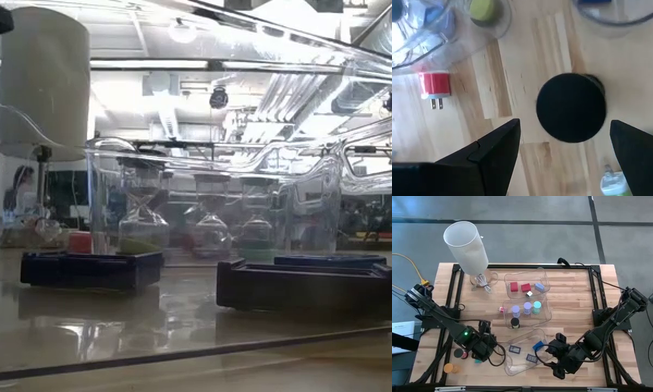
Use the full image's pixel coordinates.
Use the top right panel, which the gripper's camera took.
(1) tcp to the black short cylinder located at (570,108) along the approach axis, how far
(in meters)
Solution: Along the gripper's pointing direction, the black short cylinder located at (570,108) lies ahead of the fingertips by 0.007 m.
